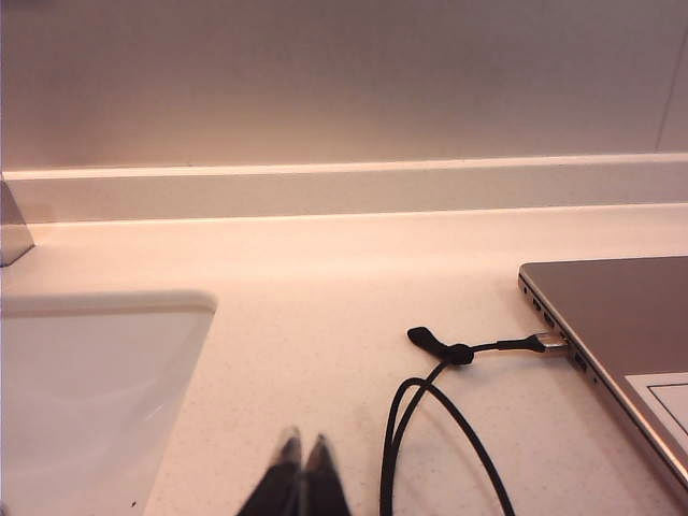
The small black plug at pixel (x=536, y=343) sits 11.6 inches from the camera.
The silver laptop at pixel (x=633, y=334) lies at roughly 11.2 inches from the camera.
The spot at pixel (x=577, y=333) is at a depth of 11.3 inches.
Measured point to point, the silver laptop at pixel (x=633, y=334) and the small black plug at pixel (x=536, y=343) are 2.1 inches apart.
The camera's distance to the spot at pixel (x=181, y=438) comes out to 9.9 inches.
